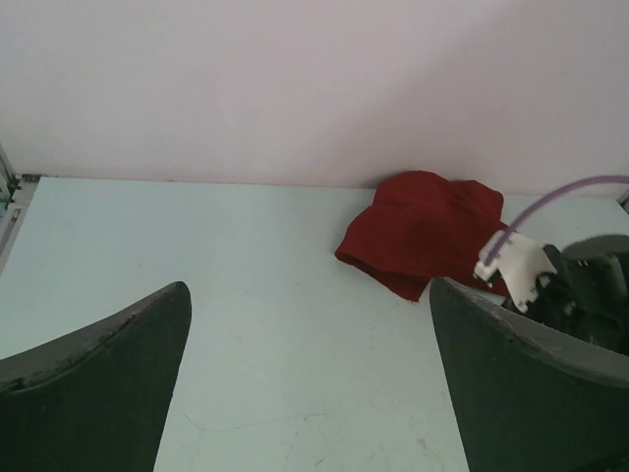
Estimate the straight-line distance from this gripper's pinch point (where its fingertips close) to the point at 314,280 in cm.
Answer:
46.4

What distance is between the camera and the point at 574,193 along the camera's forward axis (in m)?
0.886

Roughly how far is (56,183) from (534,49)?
75.0cm

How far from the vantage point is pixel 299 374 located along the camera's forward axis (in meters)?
0.513

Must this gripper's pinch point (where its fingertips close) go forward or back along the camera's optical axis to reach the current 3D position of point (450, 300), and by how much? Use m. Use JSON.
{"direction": "back", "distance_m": 0.022}

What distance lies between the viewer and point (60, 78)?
55.3 cm

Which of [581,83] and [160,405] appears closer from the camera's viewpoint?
[160,405]

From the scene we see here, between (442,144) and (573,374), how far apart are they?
70.4 centimetres

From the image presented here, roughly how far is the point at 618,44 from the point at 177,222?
2.352ft

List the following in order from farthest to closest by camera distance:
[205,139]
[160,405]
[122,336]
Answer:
[205,139] > [160,405] > [122,336]

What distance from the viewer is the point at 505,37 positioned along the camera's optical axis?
600 millimetres

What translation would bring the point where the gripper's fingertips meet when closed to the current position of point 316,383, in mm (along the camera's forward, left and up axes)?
(360, -5, -159)

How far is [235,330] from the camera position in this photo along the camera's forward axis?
537mm

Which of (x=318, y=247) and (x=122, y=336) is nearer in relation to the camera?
(x=122, y=336)

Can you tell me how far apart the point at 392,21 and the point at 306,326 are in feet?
1.383

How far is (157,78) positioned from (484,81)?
48.0 cm

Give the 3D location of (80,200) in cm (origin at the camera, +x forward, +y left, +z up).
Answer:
(63.6, 35.6, 5.4)

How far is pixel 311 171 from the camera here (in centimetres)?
73.0

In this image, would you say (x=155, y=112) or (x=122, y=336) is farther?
(x=155, y=112)

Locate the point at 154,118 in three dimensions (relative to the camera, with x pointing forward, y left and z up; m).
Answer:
(0.614, 0.234, 0.172)

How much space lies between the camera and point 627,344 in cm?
35.0

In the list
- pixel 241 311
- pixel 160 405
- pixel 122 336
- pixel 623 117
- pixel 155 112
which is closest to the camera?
pixel 122 336

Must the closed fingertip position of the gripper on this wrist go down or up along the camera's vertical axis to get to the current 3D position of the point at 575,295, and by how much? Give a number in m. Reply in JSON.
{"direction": "down", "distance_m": 0.033}

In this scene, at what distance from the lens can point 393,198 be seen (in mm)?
676

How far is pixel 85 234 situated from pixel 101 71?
0.224 m

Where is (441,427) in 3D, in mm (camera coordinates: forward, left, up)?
(500, -151, -228)

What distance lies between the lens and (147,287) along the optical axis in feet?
1.818
